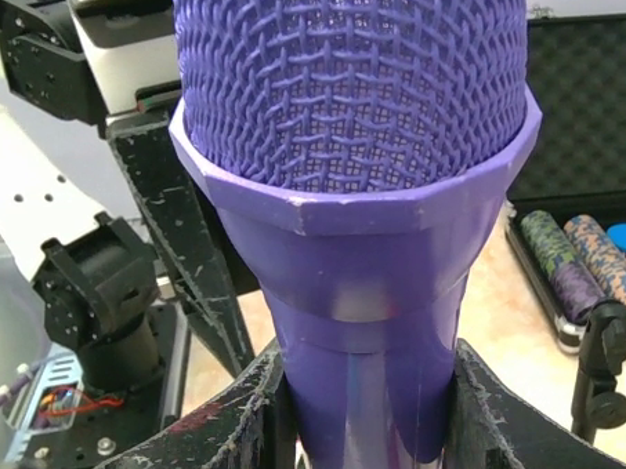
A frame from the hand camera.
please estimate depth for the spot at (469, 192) ~7 centimeters
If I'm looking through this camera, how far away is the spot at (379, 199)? ~7 centimeters
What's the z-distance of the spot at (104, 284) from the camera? ~46 centimeters
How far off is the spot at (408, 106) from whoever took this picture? ~7 centimeters
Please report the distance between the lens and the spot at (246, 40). ~7 centimeters
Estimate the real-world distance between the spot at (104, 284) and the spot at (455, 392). ~39 centimeters
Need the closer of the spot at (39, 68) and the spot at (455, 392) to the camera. the spot at (455, 392)
